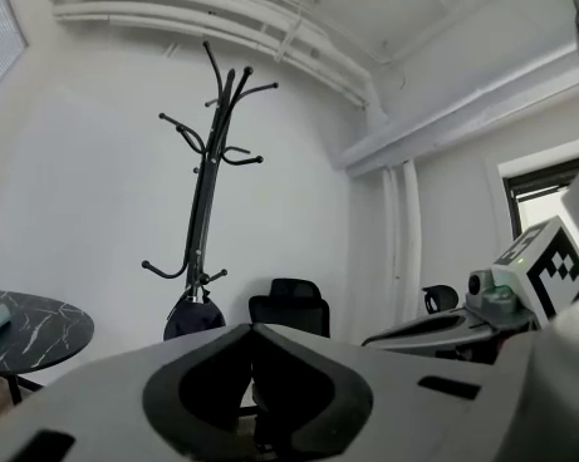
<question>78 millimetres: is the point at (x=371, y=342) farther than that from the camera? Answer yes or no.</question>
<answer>yes</answer>
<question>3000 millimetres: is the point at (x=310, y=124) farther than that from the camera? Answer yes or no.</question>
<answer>no</answer>
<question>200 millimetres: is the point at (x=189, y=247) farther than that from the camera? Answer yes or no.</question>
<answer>yes</answer>
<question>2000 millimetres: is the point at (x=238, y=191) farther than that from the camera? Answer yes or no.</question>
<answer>no</answer>
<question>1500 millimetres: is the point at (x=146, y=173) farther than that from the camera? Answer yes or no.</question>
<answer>no</answer>
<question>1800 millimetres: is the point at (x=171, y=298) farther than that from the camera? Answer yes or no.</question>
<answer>no</answer>
